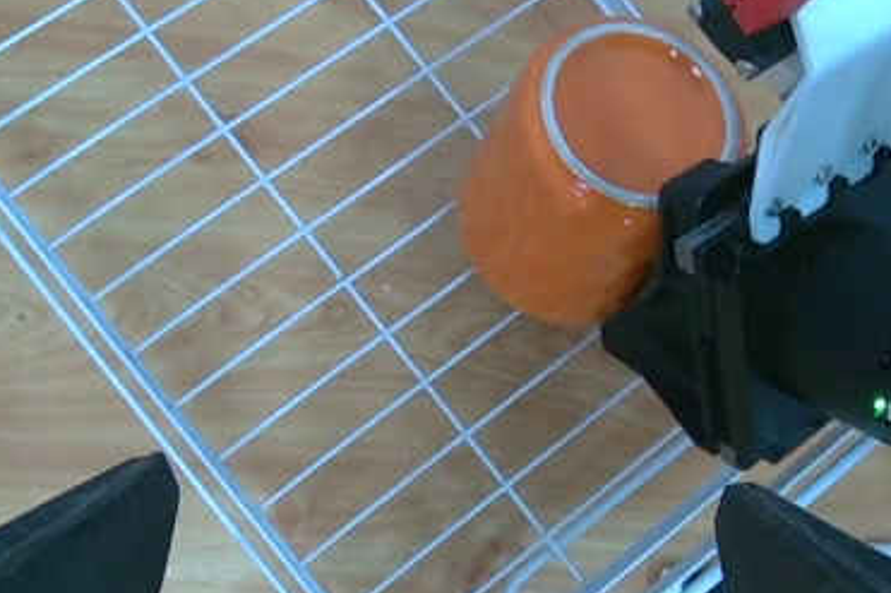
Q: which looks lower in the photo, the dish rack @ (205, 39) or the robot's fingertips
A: the robot's fingertips
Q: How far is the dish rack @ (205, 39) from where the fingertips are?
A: roughly 35.1 centimeters
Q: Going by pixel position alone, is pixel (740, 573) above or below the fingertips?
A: below
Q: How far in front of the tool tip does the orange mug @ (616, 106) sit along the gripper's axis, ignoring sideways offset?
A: roughly 18.6 centimeters
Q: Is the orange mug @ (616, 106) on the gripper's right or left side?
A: right
